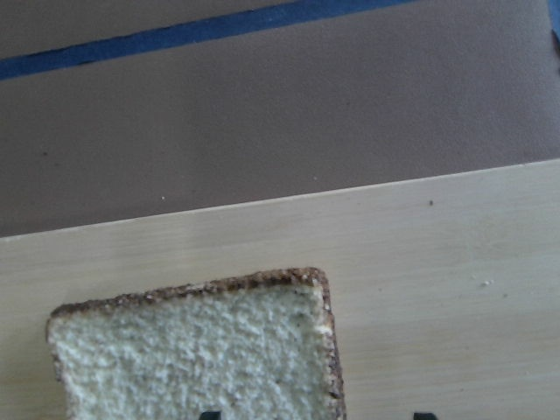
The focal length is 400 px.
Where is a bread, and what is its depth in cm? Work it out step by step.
Pixel: (241, 347)
Endpoints: (55, 369), (335, 342)
Apparent size = √((335 - 55)² + (369 - 342)²) = 281 px
Real size ≈ 10.9 cm
Depth = focal length · real size / apparent size = 400 · 10.9 / 281 = 15.5 cm
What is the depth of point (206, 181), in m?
0.182
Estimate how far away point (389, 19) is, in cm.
17.8
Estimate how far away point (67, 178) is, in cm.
18.9
